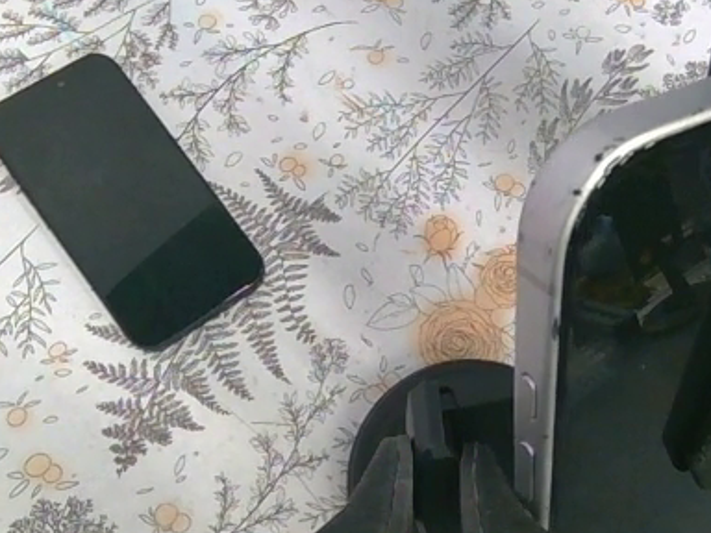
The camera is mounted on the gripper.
the phone @ [130, 210] span across ... 0.07 m
the phone @ [130, 210] distance from viewpoint ... 0.37 m
